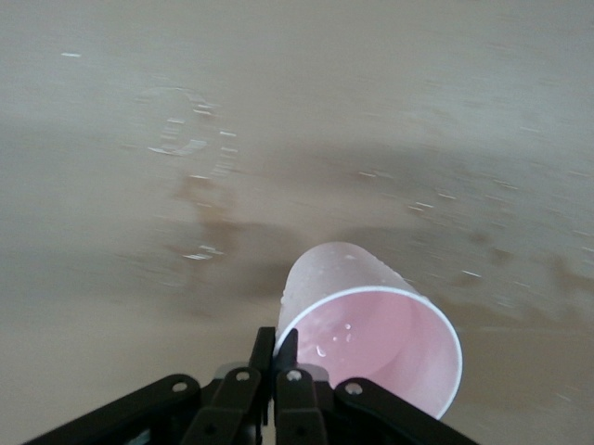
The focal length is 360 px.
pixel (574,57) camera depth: 25.3 centimeters.
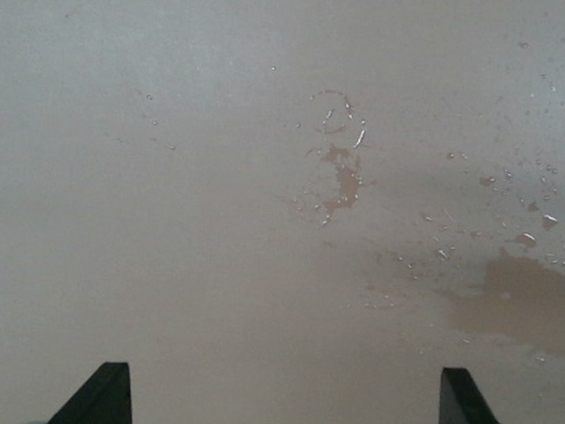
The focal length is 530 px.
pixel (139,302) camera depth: 60.4 centimeters.
